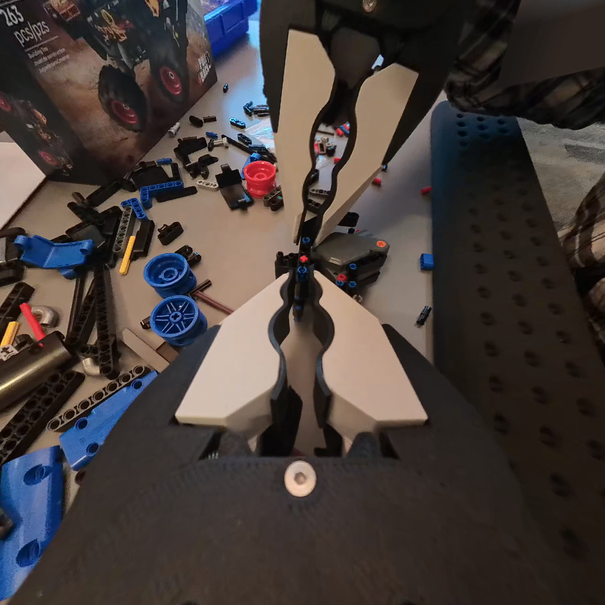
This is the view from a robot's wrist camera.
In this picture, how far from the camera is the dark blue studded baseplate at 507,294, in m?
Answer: 0.179 m
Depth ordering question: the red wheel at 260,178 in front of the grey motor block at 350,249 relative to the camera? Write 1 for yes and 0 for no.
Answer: 0
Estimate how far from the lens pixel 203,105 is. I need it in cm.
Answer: 34.4 cm
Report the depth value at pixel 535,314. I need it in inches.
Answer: 6.8 in
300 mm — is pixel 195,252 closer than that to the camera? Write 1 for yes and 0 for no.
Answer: 1
